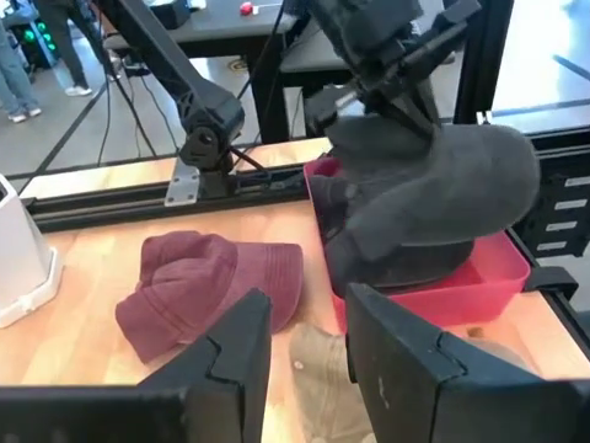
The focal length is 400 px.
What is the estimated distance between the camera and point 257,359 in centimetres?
7.4

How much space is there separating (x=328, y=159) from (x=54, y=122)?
3464 millimetres

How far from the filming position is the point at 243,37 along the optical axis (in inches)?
34.38

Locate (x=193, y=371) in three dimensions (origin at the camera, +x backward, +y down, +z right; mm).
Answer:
(-61, 23, -16)

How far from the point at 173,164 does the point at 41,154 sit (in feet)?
8.791

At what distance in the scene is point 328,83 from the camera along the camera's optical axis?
917mm

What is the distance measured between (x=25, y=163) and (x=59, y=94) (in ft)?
4.408

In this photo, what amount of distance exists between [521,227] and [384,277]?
36.3 cm

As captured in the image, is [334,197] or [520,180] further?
[334,197]

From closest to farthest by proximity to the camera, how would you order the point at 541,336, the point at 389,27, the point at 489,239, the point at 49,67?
the point at 389,27
the point at 541,336
the point at 489,239
the point at 49,67

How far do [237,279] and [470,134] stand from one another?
27.4cm

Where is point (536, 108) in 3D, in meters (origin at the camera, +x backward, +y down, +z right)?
(-2.564, -0.697, 1.489)

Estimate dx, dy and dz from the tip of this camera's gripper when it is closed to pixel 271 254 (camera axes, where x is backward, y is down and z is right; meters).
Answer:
(-0.355, 0.018, -0.031)

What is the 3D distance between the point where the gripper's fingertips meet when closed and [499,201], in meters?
0.307

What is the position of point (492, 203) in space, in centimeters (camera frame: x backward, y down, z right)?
(-35.9, -1.5, 17.1)

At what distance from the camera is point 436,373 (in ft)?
0.204

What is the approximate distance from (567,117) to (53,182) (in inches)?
108.43

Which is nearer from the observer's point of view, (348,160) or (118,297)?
(348,160)

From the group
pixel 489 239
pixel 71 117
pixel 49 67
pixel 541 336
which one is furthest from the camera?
pixel 49 67

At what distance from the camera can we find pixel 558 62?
3070mm

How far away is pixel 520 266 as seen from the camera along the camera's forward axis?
396mm

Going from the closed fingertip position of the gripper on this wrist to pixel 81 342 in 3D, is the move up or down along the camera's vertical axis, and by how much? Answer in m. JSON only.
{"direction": "down", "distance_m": 0.120}

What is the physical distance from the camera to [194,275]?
428mm

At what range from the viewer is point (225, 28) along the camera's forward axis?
34.72 inches

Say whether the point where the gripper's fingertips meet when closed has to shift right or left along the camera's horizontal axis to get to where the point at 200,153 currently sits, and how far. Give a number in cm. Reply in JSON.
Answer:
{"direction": "left", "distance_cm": 13.3}

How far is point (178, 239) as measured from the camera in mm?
485

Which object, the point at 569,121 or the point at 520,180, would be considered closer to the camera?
the point at 520,180
